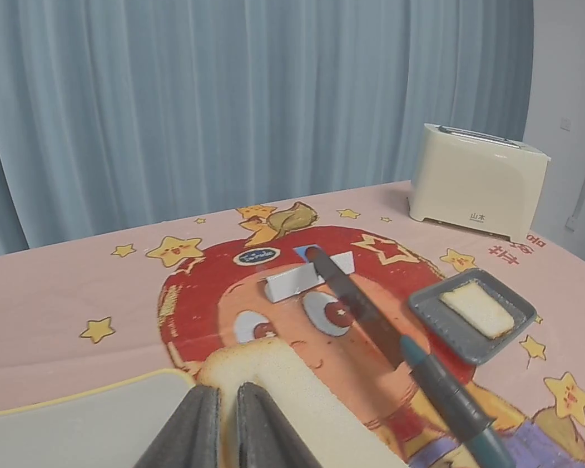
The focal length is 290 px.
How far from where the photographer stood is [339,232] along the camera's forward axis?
0.468 meters

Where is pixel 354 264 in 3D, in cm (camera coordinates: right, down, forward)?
(8.3, 4.0, 39.2)

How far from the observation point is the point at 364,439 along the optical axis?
81 millimetres

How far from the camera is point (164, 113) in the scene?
0.806 meters

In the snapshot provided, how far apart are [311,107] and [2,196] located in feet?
3.690

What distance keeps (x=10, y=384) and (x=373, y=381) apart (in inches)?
12.89

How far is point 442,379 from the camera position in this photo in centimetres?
17.6

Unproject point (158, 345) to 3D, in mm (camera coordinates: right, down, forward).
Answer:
(-123, 106, 241)

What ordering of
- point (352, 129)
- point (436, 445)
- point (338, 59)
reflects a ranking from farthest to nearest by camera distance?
1. point (352, 129)
2. point (338, 59)
3. point (436, 445)

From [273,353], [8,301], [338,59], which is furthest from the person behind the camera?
[338,59]

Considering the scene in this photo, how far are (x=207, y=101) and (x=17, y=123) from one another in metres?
0.594

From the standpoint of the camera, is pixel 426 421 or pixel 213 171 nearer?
pixel 426 421

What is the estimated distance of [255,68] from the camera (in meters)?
0.888

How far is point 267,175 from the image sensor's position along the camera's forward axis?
3.605ft

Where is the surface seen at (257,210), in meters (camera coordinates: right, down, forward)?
(-0.062, -0.043, 0.524)

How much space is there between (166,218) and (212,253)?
674mm

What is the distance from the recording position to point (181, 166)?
912 millimetres

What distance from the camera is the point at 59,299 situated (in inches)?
10.54

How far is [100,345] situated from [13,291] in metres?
0.183

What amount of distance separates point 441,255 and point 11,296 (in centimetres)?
60.5

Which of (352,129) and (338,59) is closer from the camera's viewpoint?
(338,59)

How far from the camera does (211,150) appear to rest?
3.081 ft

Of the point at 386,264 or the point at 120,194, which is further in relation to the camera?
the point at 120,194
